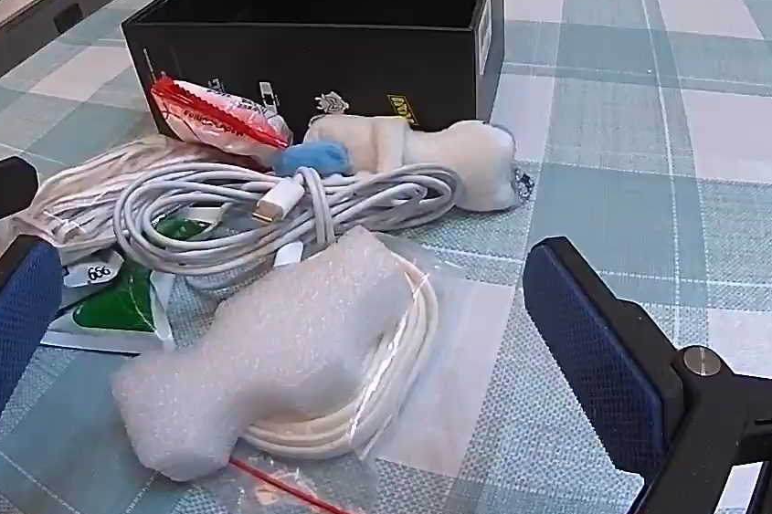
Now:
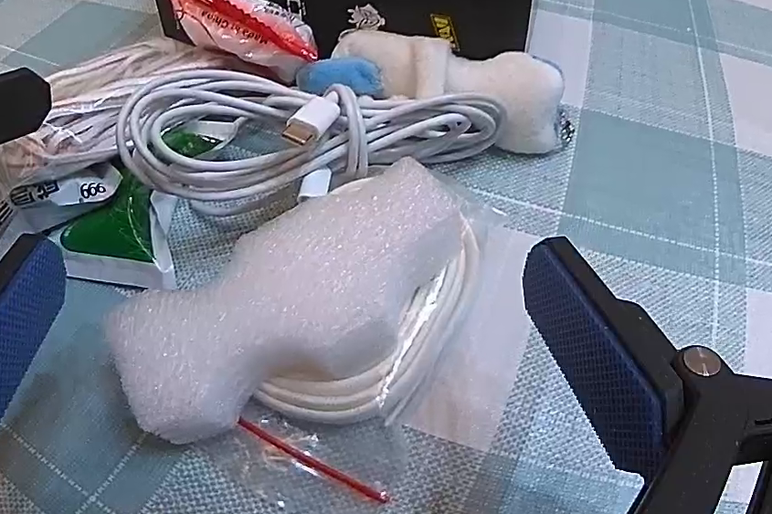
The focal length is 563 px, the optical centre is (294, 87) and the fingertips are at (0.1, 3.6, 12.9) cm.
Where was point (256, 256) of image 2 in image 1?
[234, 318]
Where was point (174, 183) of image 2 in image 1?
[168, 262]
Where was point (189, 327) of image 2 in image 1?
[180, 380]
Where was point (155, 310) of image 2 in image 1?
[152, 368]
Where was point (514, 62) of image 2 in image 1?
[466, 131]
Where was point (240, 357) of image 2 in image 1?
[223, 402]
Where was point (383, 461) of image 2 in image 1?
[360, 490]
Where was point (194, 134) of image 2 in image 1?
[185, 220]
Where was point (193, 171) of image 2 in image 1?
[181, 251]
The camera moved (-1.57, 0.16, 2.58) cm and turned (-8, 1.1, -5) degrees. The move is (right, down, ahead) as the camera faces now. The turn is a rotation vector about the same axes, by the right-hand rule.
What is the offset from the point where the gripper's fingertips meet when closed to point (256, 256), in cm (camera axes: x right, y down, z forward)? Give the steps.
In image 1: (234, 318)
Lens distortion: too large to triangulate
Depth ~ 12.9 cm
Right of the camera = (x - centre x) * depth / focal length = (256 - 294) * 12.9 / 563 = -0.9 cm
Down from the camera = (y - centre y) * depth / focal length = (256 - 87) * 12.9 / 563 = 3.9 cm
Offset = (right, down, depth) - fingertips = (-0.9, 3.9, 12.9) - (0.1, 3.6, 12.9) = (-1.0, 0.3, 0.0) cm
Would closing now pinch that exact spot? yes
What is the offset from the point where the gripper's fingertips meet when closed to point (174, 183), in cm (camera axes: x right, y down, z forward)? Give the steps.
In image 1: (168, 262)
Lens distortion: too large to triangulate
Depth ~ 15.8 cm
Right of the camera ~ -3.5 cm
Down from the camera ~ 2.8 cm
Offset = (right, down, depth) - fingertips = (-3.5, 2.8, 15.8) - (0.1, 3.6, 12.9) = (-3.6, -0.8, 2.9) cm
Would closing now pinch that exact spot? no
